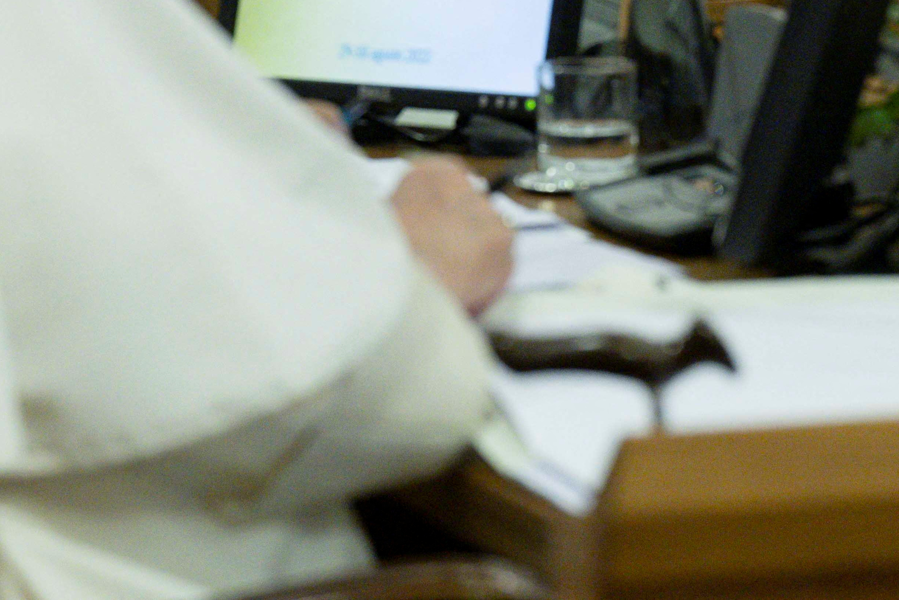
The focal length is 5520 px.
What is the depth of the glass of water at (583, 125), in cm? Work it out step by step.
Edge pixels: (570, 57), (570, 193)
Real size ≈ 10.7 cm
Size in pixels = 193 − 57 = 136 px
Depth = focal length × real size ÷ size in pixels = 5520 × 10.7 ÷ 136 = 434.3 cm
